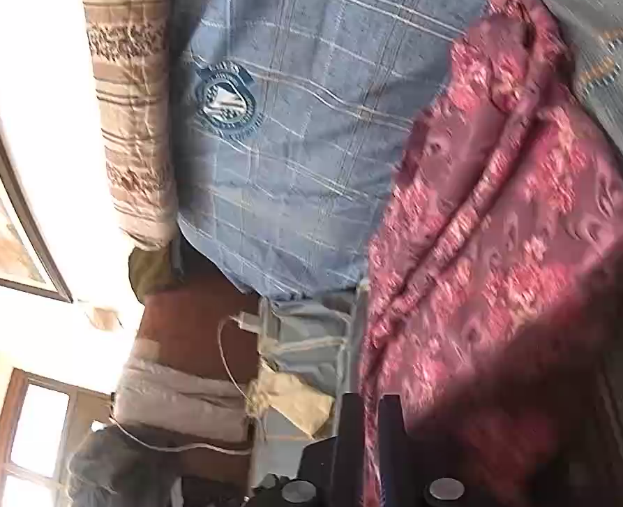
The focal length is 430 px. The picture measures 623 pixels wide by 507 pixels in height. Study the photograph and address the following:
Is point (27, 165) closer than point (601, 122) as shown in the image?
No

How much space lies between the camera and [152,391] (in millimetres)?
990

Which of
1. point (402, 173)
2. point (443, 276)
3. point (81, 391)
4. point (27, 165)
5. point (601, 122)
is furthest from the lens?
point (81, 391)

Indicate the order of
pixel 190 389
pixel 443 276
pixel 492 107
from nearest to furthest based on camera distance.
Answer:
pixel 492 107, pixel 443 276, pixel 190 389

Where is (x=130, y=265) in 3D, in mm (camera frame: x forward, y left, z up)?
(1216, 545, -28)

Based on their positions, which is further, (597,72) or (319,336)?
(319,336)

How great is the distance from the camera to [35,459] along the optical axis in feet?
8.275

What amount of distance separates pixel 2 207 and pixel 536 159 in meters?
1.812

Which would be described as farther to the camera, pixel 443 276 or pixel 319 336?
pixel 319 336

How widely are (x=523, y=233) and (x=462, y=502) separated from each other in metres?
0.199

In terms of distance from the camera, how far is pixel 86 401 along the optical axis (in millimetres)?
2836

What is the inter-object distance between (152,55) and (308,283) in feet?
1.755

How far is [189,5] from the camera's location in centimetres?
53.8

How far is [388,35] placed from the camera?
0.468m

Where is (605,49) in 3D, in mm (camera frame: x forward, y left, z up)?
(166, -146, 111)

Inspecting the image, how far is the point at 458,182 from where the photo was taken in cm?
31.5

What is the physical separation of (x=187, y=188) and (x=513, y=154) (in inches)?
29.01

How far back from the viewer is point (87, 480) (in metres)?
0.749

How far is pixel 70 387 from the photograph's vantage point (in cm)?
289.8

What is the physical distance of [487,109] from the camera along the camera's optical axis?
0.270m

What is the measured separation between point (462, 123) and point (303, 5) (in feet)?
1.025

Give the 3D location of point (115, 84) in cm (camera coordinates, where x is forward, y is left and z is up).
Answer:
(61.4, 32.5, 27.7)

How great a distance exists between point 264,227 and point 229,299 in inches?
14.88
